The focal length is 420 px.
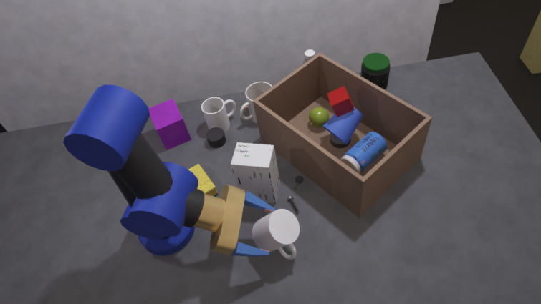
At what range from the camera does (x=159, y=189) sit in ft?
2.72

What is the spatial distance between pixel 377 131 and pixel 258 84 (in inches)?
15.08

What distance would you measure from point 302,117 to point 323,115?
96 millimetres

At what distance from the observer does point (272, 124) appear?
1125mm

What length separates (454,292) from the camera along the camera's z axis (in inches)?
36.83

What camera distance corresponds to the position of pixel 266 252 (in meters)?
0.95

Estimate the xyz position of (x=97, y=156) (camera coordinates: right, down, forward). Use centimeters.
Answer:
(-30.5, 0.7, 75.2)

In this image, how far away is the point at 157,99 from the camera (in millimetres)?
1861

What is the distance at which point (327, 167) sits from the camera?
3.397ft

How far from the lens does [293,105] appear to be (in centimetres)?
126.3

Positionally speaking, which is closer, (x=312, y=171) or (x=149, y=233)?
(x=149, y=233)

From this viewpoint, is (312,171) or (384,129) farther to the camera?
(384,129)

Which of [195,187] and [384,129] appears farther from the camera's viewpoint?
[384,129]

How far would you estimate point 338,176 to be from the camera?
3.334 ft

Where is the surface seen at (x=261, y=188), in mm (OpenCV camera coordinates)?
(-24, 93, 1078)

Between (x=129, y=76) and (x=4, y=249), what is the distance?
843mm

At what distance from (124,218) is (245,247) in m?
0.28

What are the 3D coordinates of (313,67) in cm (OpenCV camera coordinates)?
(12.6, -24.7, 122.5)

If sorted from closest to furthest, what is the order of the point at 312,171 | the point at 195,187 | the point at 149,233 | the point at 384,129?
the point at 195,187, the point at 149,233, the point at 312,171, the point at 384,129

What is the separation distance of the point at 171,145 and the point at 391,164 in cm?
64.9

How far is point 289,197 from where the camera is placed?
3.661 ft

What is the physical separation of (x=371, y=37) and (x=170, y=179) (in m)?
1.21

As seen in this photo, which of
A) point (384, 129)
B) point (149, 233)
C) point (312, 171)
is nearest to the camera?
point (149, 233)
